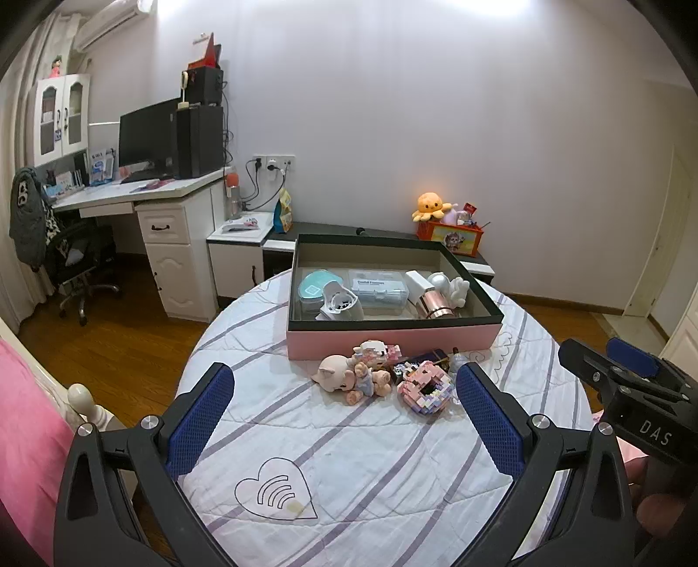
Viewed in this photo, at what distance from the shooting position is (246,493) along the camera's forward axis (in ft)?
0.537

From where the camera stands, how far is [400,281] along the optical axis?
40.2cm

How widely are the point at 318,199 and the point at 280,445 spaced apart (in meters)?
1.407

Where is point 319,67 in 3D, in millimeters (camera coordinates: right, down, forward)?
(-121, -1137, 1046)

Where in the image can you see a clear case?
[379,288]

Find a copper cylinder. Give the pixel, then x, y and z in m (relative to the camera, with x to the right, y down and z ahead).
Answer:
(434, 307), at (0.123, 0.028, 0.345)

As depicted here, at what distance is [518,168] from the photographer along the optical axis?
1.247 metres

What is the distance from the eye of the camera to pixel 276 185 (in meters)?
1.405

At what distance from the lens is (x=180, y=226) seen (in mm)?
1003

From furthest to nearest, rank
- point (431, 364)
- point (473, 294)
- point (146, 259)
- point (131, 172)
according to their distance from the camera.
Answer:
1. point (146, 259)
2. point (131, 172)
3. point (473, 294)
4. point (431, 364)

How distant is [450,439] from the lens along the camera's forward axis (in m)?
0.225

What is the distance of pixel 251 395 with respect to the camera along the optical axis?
25.3 cm

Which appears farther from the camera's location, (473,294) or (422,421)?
(473,294)

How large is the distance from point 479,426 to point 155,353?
1438 mm

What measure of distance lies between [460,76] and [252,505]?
1.715m

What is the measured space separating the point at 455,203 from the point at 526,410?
1.402 m

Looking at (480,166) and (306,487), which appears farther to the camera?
(480,166)

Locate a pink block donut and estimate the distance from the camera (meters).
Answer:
[425,392], 0.260 meters

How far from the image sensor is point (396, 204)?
4.757 feet

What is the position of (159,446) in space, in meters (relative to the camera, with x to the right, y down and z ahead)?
(-0.054, 0.047, 0.055)
